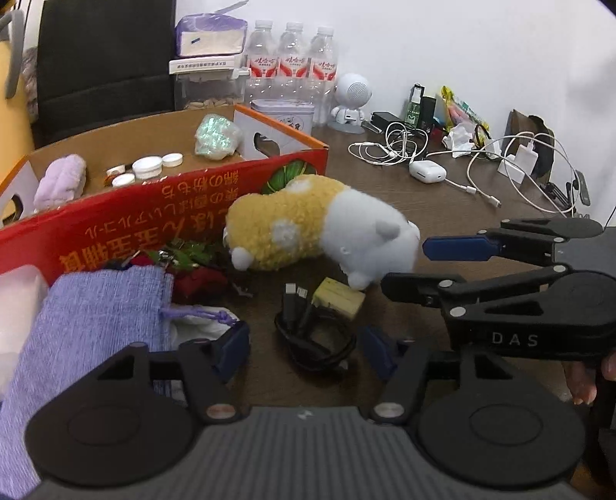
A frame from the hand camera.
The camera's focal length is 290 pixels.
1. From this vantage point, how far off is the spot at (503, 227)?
Around 17.0 centimeters.
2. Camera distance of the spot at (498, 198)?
40.6 centimeters or so.
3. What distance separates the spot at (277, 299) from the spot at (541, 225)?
I'd say 19.2 centimeters.
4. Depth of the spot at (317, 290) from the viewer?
About 18.7 centimeters from the camera.
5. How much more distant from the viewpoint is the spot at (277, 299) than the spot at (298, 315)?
About 2.6 centimeters.
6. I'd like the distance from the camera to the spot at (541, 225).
Approximately 14.7 centimeters.
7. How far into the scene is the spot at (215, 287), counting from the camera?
Looks like 16.8 centimeters.
